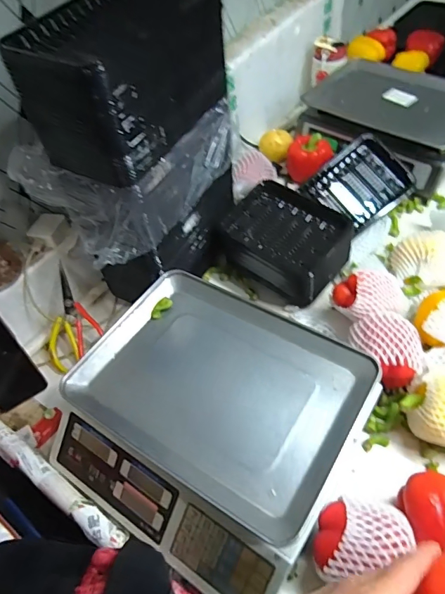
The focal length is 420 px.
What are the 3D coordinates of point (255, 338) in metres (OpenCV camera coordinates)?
(0.044, 0.056, 0.560)

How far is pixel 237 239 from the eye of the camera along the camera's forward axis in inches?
28.40

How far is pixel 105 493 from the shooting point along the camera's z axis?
51.2 centimetres

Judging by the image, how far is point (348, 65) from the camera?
95.5cm

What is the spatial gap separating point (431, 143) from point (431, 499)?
2.007ft

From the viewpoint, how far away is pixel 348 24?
3.988 feet

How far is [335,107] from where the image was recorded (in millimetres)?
869

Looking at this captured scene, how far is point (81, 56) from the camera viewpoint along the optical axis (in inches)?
17.68

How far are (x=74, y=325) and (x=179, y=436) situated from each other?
0.924ft

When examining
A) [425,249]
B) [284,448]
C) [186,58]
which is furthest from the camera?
[425,249]

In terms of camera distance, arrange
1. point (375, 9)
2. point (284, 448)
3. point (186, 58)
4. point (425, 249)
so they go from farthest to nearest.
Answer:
point (375, 9), point (425, 249), point (186, 58), point (284, 448)

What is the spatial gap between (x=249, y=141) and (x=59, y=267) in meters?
0.514

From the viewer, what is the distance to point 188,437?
0.483 metres

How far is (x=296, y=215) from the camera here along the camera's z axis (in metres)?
0.711

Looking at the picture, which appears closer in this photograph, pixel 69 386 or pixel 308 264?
pixel 69 386

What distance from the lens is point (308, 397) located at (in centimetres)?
48.7

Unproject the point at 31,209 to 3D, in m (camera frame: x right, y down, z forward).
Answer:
(-0.303, -0.139, 0.677)

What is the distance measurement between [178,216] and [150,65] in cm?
19.0

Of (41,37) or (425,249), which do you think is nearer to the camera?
(41,37)

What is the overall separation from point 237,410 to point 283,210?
372mm

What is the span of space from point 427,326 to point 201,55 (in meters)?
0.445

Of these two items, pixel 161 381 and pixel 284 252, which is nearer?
pixel 161 381

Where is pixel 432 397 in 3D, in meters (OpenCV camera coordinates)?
(0.252, 0.121, 0.494)
